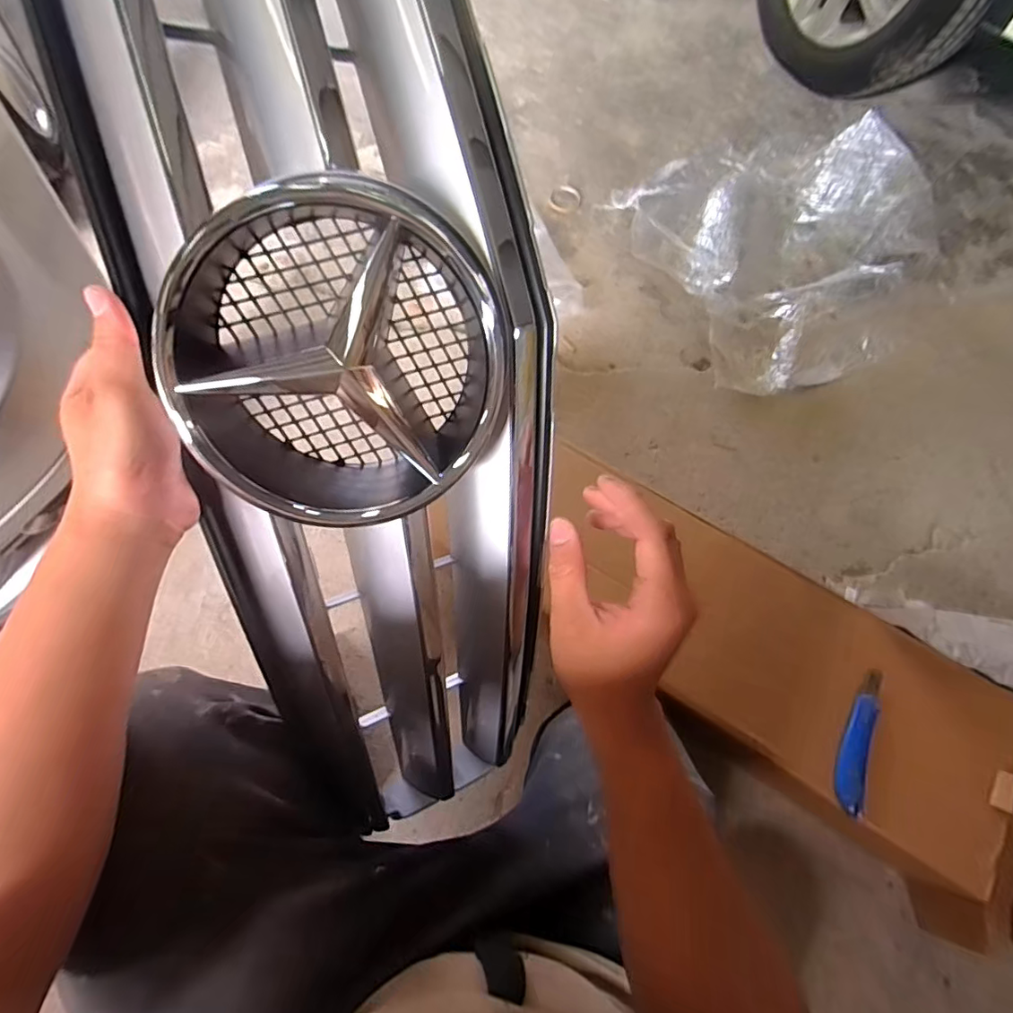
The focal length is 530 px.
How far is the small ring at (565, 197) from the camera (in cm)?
135.8
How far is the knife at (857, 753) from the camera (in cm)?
68.9
